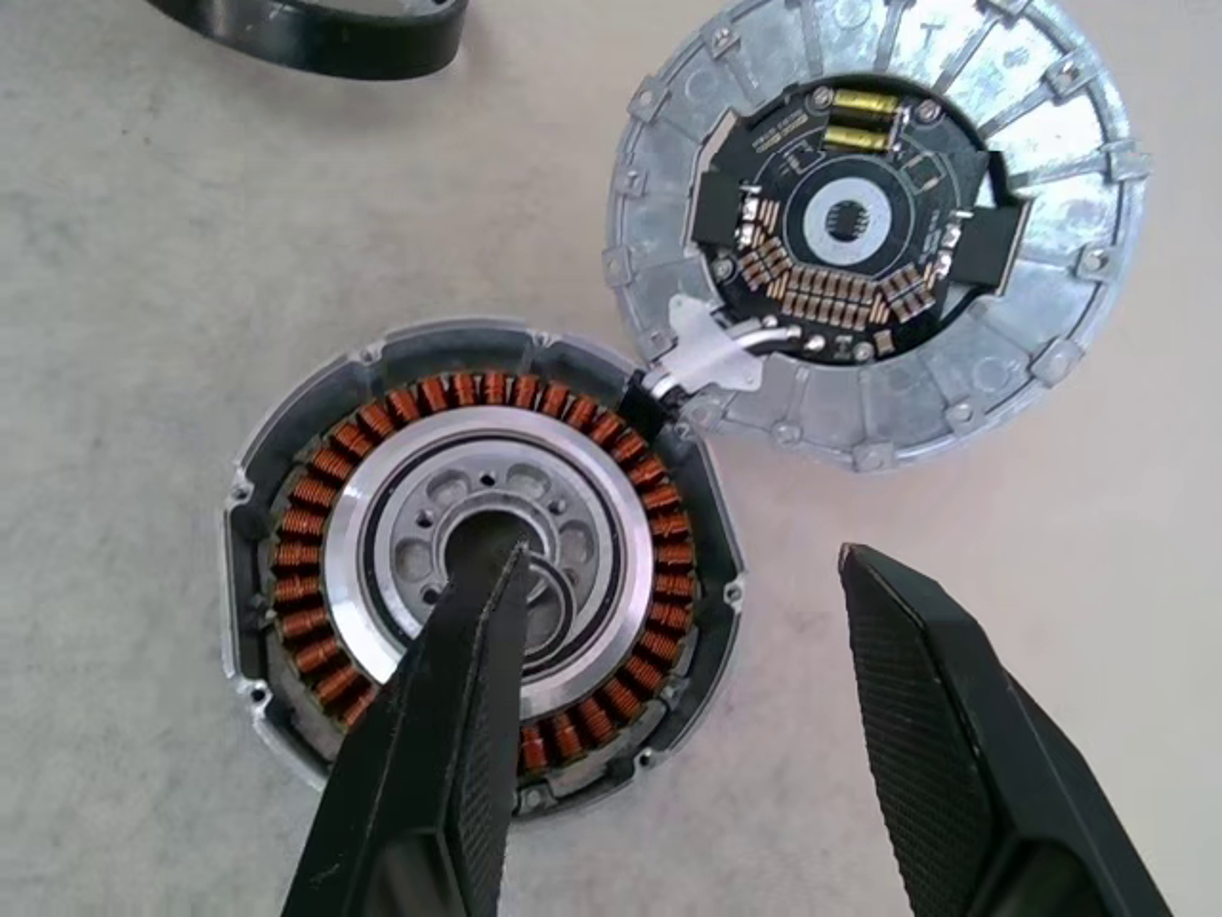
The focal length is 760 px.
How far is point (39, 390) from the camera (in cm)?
15.3
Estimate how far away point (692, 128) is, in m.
0.146
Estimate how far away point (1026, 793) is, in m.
0.061
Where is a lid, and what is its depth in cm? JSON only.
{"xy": [875, 211], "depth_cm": 14.1}
